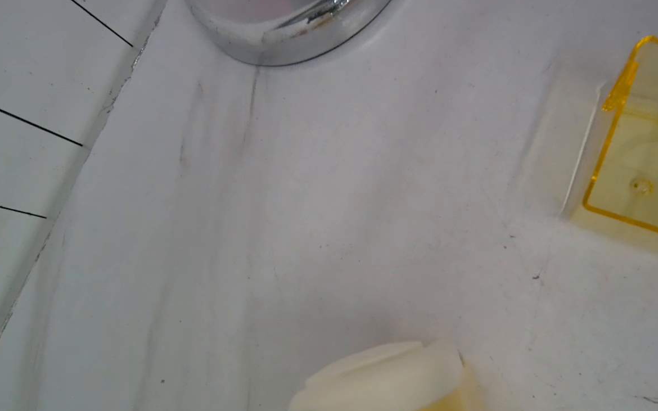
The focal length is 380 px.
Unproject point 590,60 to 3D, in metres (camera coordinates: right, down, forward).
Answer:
(0.108, -0.055, 0.156)

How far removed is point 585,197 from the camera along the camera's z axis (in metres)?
0.144

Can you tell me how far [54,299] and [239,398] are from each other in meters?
0.142

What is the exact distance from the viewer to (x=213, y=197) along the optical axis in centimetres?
21.0

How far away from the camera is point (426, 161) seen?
0.564ft

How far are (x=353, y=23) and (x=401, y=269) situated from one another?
0.395 ft

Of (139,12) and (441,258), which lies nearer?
(441,258)

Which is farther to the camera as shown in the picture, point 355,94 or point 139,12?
point 139,12

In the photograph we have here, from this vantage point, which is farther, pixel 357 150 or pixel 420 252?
pixel 357 150

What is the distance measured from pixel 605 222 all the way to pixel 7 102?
1.090ft

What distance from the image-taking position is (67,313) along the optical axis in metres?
0.230

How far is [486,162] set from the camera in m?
0.162

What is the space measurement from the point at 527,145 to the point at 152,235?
0.649 feet

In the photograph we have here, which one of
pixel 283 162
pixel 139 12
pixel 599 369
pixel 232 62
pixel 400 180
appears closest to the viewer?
pixel 599 369

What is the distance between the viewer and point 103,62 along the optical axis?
27.2 centimetres

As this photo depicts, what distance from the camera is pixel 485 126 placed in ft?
0.544

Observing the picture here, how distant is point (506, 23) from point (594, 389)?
0.147 m

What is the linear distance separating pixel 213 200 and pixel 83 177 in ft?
0.342

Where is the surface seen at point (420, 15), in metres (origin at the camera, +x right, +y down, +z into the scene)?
(0.045, -0.085, 0.190)

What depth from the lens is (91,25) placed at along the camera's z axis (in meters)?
0.272

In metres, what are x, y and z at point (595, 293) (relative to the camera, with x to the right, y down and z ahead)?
(0.101, 0.031, 0.135)

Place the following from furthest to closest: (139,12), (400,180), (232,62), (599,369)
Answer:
(139,12), (232,62), (400,180), (599,369)

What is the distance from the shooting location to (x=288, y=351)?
17.3 centimetres
